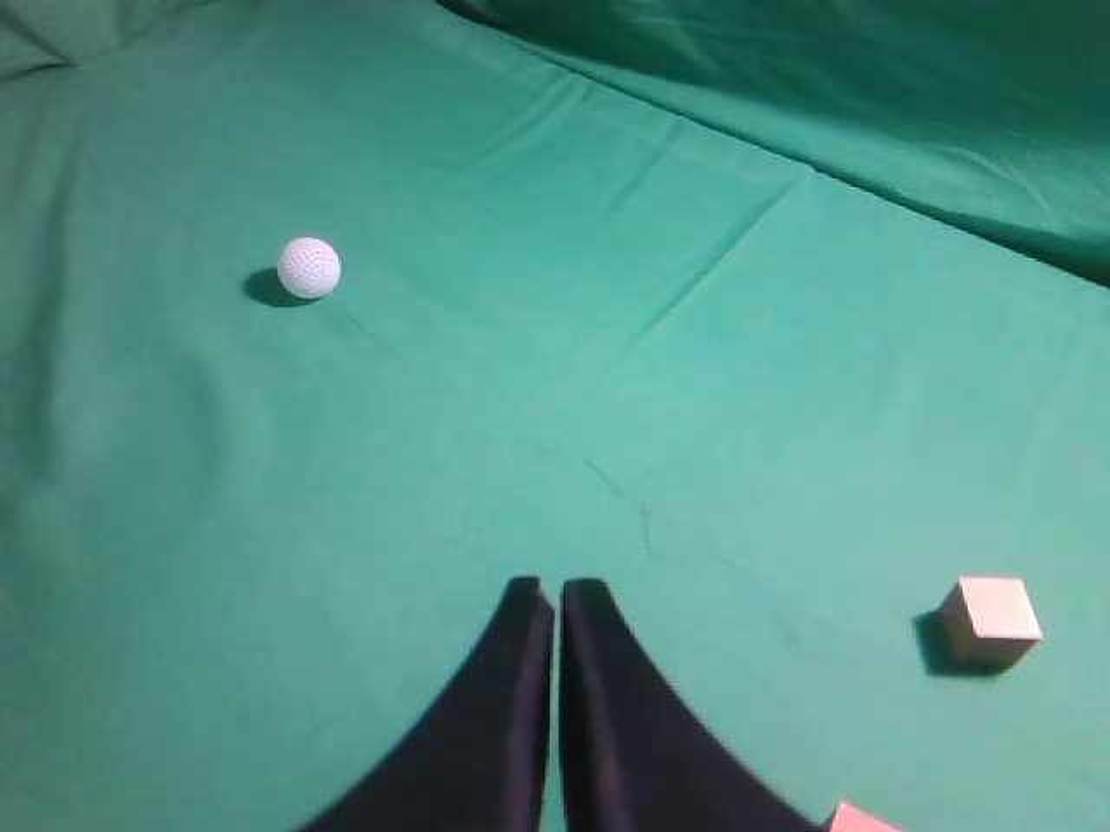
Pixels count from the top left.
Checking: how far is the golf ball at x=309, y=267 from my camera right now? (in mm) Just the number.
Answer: 563
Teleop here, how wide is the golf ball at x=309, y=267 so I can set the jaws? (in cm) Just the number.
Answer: 4.0
